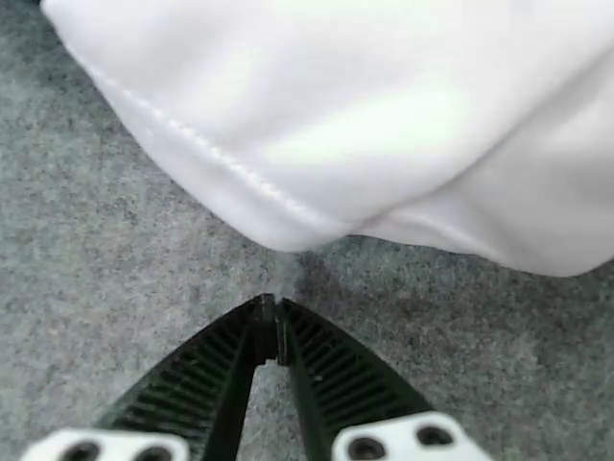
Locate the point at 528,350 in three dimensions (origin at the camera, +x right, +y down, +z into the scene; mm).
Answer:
(66, 35, 125)

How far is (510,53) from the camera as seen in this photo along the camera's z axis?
0.217 feet

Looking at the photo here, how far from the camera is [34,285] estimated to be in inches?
5.68

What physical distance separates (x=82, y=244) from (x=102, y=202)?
0.015m

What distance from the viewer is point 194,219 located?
14.0 centimetres

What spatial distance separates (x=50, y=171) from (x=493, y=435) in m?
0.161

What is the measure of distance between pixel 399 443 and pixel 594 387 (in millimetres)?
89

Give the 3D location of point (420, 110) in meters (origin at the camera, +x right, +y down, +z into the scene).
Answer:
(0.020, -0.018, 0.069)

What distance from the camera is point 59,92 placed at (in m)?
0.151

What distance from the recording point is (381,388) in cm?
8.5

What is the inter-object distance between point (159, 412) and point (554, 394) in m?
0.108

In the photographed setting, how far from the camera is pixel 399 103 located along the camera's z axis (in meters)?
0.070

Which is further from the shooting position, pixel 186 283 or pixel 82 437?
pixel 186 283

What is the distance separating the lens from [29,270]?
145mm

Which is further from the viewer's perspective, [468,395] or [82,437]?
[468,395]

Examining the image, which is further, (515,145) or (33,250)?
(33,250)

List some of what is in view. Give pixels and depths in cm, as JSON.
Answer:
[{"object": "grey table", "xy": [106, 260], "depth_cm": 14.2}]

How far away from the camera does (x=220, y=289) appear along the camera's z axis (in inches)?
5.37
